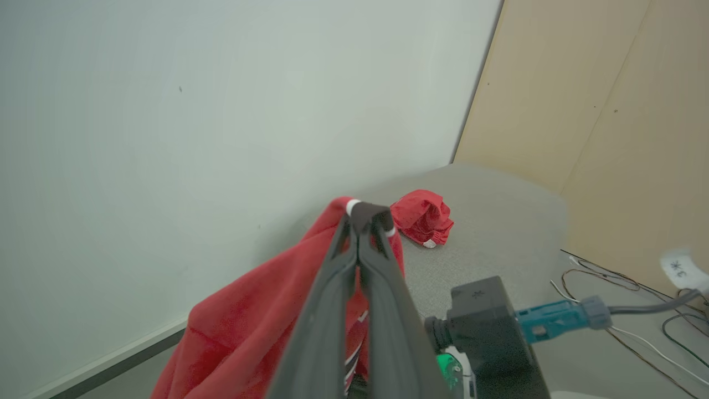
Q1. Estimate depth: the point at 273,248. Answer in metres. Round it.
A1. Roughly 0.82 m from the viewpoint.

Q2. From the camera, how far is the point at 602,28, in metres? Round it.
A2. Approximately 1.08 m.

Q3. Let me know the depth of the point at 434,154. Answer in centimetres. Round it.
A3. Approximately 147 cm.

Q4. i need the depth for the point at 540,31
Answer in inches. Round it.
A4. It's roughly 48 in from the lens.

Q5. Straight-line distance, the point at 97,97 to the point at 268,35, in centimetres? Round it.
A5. My estimate is 33 cm.

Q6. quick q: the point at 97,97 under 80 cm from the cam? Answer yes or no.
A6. Yes.

